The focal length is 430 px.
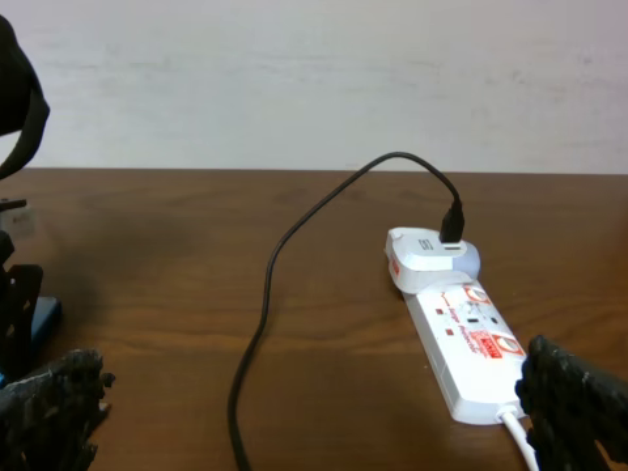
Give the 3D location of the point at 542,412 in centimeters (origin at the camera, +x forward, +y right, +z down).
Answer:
(8.9, 4.7, 3.7)

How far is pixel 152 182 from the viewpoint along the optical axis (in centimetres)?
56.4

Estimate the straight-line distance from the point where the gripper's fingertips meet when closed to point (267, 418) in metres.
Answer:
0.198

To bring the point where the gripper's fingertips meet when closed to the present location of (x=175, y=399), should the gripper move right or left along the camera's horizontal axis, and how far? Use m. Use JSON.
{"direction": "left", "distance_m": 0.089}

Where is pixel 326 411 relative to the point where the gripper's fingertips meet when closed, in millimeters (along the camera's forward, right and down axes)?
(184, 12, 81)

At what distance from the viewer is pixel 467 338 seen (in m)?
0.302

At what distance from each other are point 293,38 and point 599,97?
42.0 cm

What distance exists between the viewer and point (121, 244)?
43.8cm

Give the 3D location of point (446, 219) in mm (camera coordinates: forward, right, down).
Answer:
(380, 118, -15)

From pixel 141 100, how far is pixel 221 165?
0.134 m

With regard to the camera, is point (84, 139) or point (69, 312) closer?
point (69, 312)

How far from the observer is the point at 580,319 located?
0.364m

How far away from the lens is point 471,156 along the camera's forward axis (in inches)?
24.16

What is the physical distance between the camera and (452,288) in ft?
1.126

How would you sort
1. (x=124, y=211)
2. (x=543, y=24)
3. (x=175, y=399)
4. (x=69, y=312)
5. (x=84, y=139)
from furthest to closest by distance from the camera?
(x=84, y=139) → (x=543, y=24) → (x=124, y=211) → (x=69, y=312) → (x=175, y=399)

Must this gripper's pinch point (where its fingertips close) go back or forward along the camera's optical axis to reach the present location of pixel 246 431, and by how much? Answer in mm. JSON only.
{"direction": "forward", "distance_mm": 169}

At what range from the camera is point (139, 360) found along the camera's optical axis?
1.010 feet

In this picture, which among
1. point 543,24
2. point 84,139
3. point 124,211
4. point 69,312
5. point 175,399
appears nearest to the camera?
point 175,399

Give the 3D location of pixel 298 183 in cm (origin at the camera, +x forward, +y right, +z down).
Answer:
(57.7, -2.1, -7.0)

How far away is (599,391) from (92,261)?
16.87 inches

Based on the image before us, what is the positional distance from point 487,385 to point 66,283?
35.7 centimetres

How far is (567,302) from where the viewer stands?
38.4cm

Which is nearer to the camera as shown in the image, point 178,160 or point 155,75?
point 155,75

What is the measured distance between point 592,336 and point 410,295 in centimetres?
14.7

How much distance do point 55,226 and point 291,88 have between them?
32.8 centimetres

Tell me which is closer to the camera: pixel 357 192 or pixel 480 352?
pixel 480 352

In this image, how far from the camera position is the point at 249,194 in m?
0.545
